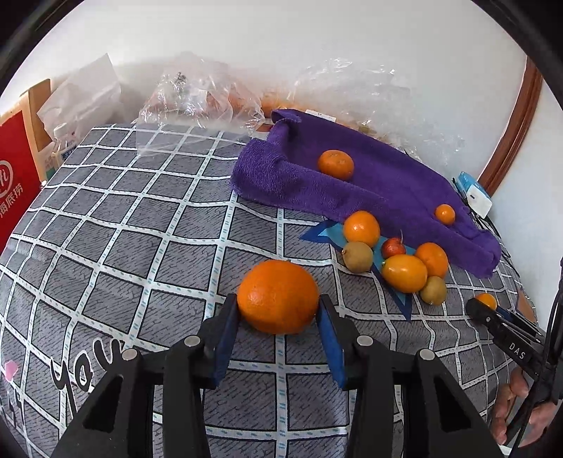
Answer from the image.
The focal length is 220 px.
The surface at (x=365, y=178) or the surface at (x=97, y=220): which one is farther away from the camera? It would be the surface at (x=365, y=178).
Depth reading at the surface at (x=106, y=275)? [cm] Depth: 10.8 cm.
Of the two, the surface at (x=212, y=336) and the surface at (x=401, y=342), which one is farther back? The surface at (x=401, y=342) is deeper.
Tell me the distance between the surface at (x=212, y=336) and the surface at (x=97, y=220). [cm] Best guess: 14.4 cm.
